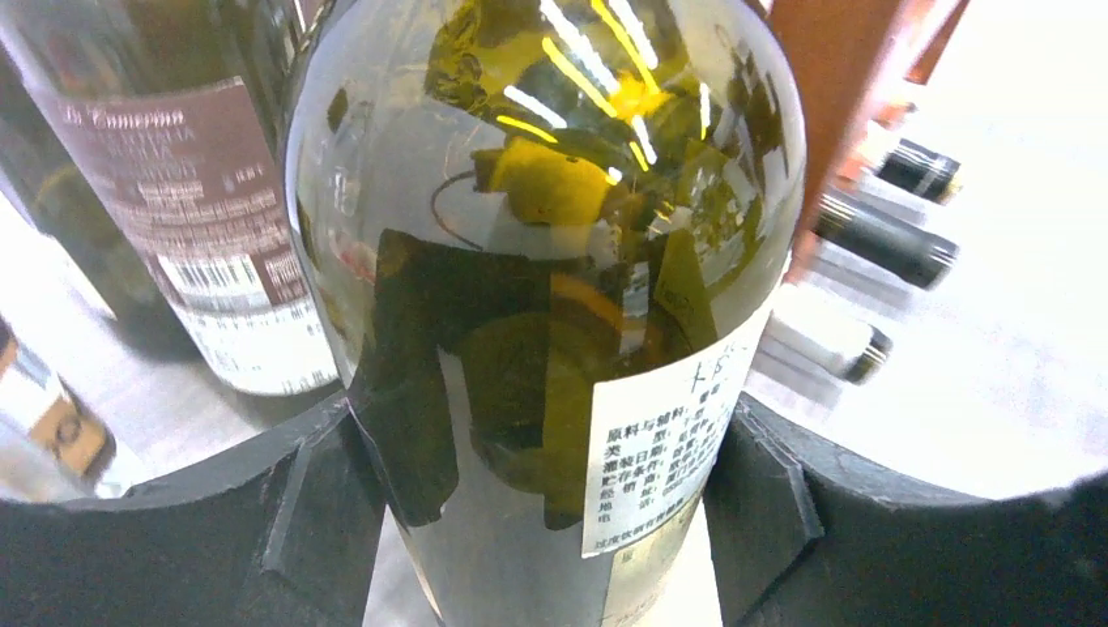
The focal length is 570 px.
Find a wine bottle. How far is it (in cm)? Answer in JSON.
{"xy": [544, 157], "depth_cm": 5.6}
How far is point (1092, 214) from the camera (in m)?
0.40
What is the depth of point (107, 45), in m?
0.14
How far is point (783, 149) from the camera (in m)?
0.07
